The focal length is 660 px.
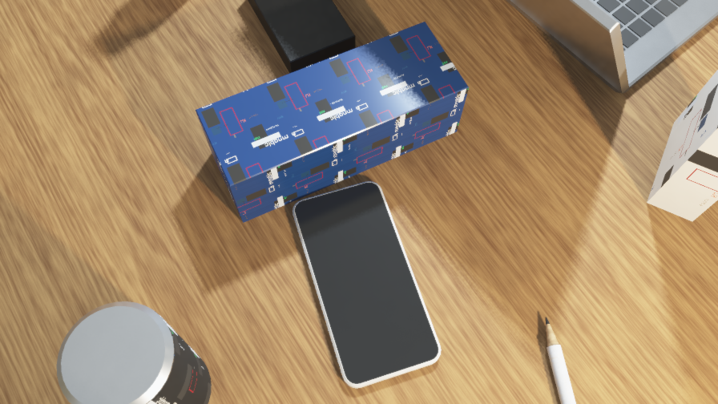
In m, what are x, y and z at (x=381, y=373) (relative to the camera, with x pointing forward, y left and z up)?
(0.485, -0.016, -0.126)

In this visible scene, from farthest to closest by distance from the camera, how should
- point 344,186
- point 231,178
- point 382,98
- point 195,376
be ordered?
point 344,186, point 382,98, point 231,178, point 195,376

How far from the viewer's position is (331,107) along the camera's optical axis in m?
0.511

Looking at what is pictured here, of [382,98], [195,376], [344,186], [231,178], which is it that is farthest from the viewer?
[344,186]

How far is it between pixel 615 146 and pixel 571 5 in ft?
0.614

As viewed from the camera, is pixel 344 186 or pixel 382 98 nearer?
pixel 382 98

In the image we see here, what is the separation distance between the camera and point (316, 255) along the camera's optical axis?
1.718ft

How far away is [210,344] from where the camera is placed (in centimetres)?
50.1

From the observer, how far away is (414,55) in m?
0.533

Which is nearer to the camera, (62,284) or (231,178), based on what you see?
(231,178)

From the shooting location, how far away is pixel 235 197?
0.501m

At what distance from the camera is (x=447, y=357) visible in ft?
1.638

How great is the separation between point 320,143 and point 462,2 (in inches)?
9.73

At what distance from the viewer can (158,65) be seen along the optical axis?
23.99 inches

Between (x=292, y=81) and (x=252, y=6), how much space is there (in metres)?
0.151

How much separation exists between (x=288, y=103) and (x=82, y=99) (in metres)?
0.210

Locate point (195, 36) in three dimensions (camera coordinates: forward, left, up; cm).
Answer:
(62.4, 15.3, 15.6)

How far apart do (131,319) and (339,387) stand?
171 mm

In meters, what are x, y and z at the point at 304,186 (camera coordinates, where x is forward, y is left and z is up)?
(0.537, 0.044, 0.013)

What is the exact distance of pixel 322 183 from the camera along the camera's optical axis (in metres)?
0.547

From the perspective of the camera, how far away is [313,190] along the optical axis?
21.71 inches

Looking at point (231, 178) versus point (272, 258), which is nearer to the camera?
point (231, 178)

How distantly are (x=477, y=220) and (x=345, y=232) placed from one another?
0.110 meters
